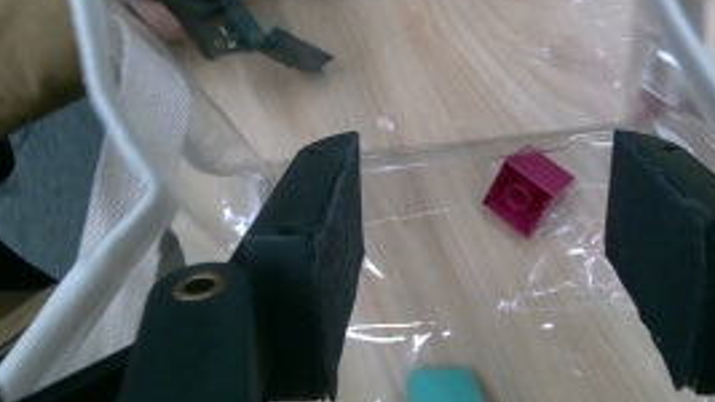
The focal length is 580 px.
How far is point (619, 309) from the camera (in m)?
0.295
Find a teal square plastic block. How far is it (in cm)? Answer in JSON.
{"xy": [445, 400], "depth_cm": 26.9}
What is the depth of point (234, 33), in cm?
32.7
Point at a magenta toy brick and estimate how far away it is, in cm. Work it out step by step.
Location: (531, 180)
Edges: (501, 219), (547, 159)
Span in pixels = √((547 − 501)² + (219 − 159)²) = 76 px
Real span ≈ 4.0 cm
Distance = focal length × real span / span in pixels = 580 × 4.0 / 76 = 30.5 cm
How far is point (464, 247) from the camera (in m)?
0.316
